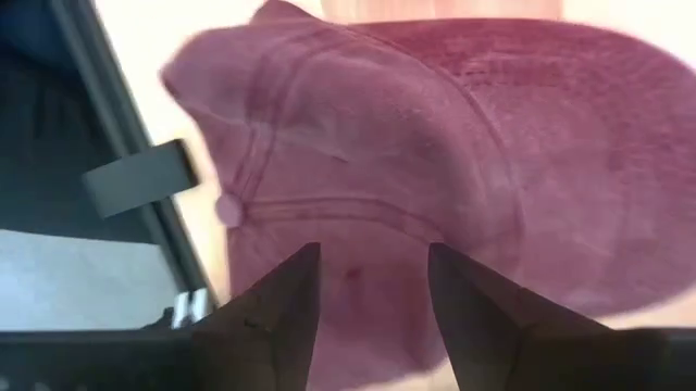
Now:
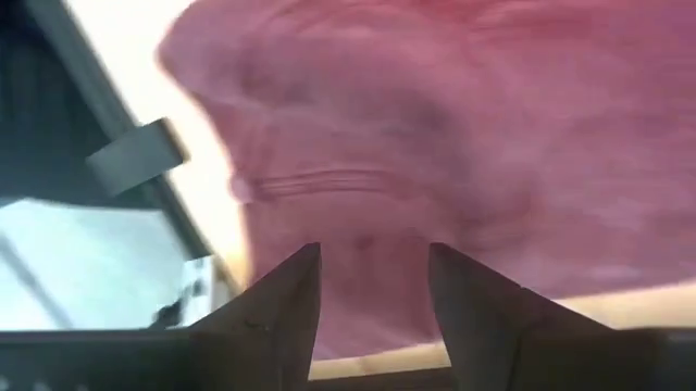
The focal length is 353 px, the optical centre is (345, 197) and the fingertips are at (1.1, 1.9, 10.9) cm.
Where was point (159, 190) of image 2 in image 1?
[161, 214]
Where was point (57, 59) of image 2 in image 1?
[70, 66]
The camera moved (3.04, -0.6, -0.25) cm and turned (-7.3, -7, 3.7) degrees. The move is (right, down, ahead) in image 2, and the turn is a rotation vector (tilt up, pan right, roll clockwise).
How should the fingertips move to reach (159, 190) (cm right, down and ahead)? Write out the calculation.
Match in image 1: (161, 214)
Lens distortion: small
With the camera's turn undone = (161, 214) rotated by (7.3, 7, -3.7) degrees = (213, 179)
Shift in x = 213 - 159 = 54 px
Pixels from centre = 213 - 345 = -132 px
Depth = (focal length · move right - pixels from centre · move ahead) / shift = (353 · 3.04 - (-132) · (-0.25)) / 54 = (1073.12 - 33) / 54 = 1040.12 / 54 = 19.3 cm
Right of the camera = (x - centre x) · depth / focal length = (159 - 345) · 19.3 / 353 = -10.2 cm
Down from the camera = (y - centre y) · depth / focal length = (190 - 197) · 19.3 / 353 = -0.4 cm
From the fingertips = (right, down, depth) - fingertips = (-10.2, -0.4, 19.3) - (1.1, 1.9, 10.9) = (-11.3, -2.3, 8.4) cm
Between the fingers? no
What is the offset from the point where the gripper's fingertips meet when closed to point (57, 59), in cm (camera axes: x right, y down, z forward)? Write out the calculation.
Match in image 1: (70, 66)
Lens distortion: small
With the camera's turn undone = (70, 66) rotated by (7.3, 7, -3.7) degrees = (113, 42)
Shift in x = 113 - 57 = 56 px
Pixels from centre = 113 - 345 = -232 px
Depth = (focal length · move right - pixels from centre · move ahead) / shift = (353 · 3.04 - (-232) · (-0.25)) / 56 = (1073.12 - 58) / 56 = 1015.12 / 56 = 18.1 cm
Right of the camera ≈ -15.0 cm
Down from the camera ≈ -7.1 cm
From the fingertips = (right, down, depth) - fingertips = (-15.0, -7.1, 18.1) - (1.1, 1.9, 10.9) = (-16.1, -9.0, 7.2) cm
Between the fingers? no
